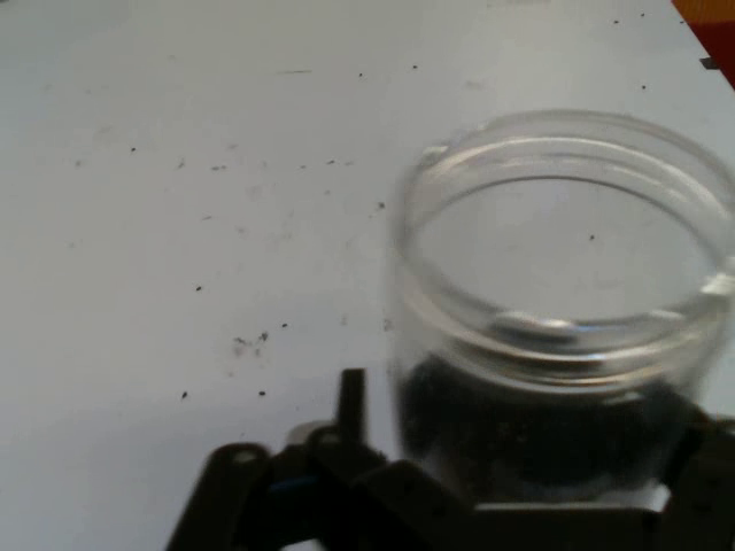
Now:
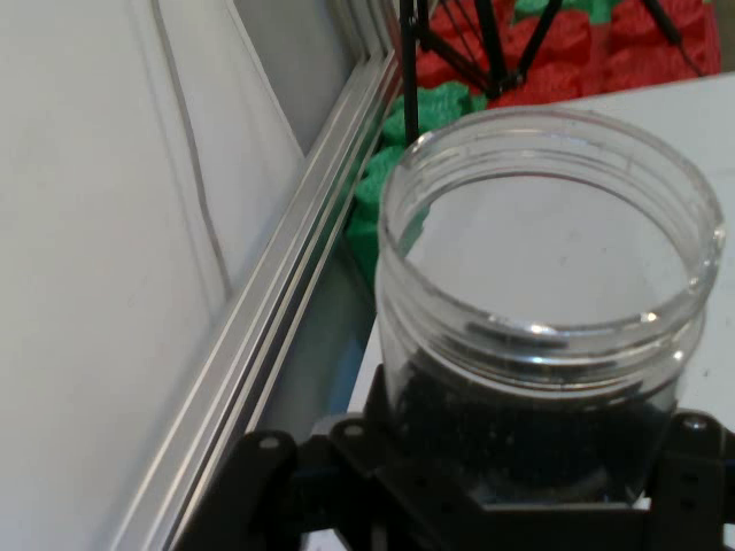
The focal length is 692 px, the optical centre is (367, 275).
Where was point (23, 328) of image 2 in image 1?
out of view
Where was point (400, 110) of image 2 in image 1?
out of view
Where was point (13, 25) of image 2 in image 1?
out of view
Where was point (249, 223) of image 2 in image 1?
out of view
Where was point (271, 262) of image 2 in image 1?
out of view
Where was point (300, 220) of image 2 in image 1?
out of view
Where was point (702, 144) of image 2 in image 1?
[274, 46]
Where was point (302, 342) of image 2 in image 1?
out of view
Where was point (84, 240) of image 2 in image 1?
out of view
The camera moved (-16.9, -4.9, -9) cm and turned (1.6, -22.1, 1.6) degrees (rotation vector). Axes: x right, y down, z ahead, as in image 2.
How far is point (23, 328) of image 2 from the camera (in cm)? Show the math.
Same point in image 1: out of view, so can't triangulate
Depth by eye: about 53.3 cm
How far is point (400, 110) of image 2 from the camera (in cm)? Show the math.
Same point in image 1: out of view, so can't triangulate
Depth by eye: about 101.6 cm
